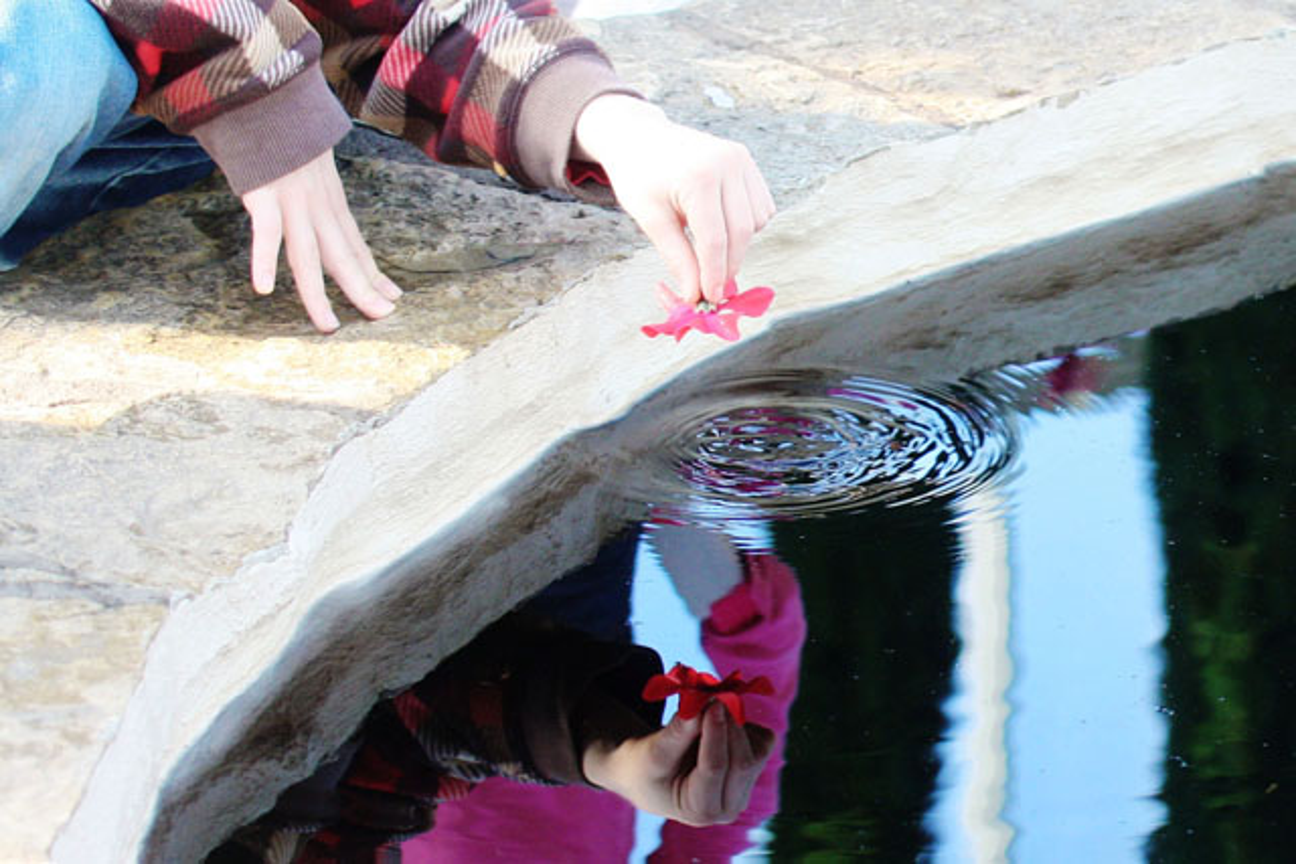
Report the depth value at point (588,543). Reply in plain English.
Looks like 1.23 m.
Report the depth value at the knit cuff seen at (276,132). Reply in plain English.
Looks like 1.30 m.
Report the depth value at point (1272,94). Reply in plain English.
Looks like 1.61 m.
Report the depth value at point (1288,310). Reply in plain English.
Looks like 1.45 m.
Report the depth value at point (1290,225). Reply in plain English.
Looks like 1.55 m.
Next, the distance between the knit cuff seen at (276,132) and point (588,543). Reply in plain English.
I'd say 0.27 m.
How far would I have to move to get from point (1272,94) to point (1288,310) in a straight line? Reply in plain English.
Around 0.21 m, point to point.
